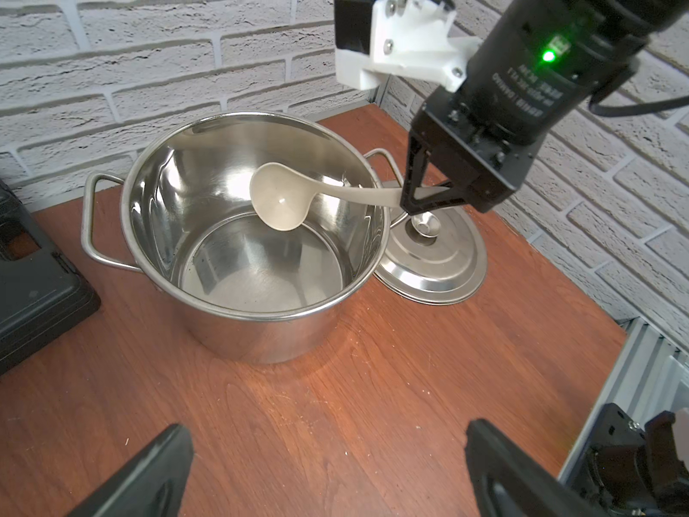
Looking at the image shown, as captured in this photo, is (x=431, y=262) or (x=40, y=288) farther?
(x=431, y=262)

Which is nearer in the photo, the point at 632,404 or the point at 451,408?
the point at 451,408

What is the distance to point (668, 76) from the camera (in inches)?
16.59

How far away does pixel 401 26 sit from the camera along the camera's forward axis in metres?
0.177

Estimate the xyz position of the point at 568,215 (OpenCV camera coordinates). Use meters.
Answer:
(0.427, -0.076, 0.581)

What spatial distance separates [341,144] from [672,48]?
450 millimetres

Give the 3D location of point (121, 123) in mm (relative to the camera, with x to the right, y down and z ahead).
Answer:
(-340, -192, 428)

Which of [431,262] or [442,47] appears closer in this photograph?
[442,47]

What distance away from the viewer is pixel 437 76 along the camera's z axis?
6.90 inches

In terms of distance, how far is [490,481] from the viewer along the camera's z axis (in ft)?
0.266

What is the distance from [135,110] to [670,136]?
0.786 metres

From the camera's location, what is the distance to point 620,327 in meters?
0.553

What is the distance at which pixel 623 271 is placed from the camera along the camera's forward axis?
563 millimetres

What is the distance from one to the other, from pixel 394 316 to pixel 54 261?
17.02 inches

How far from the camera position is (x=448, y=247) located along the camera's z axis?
0.526 metres

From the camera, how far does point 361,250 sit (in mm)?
388

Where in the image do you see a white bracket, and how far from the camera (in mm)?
(406, 41), 180 mm

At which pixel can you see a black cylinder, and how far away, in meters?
(519, 75), 0.149 meters

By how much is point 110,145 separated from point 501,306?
0.683m
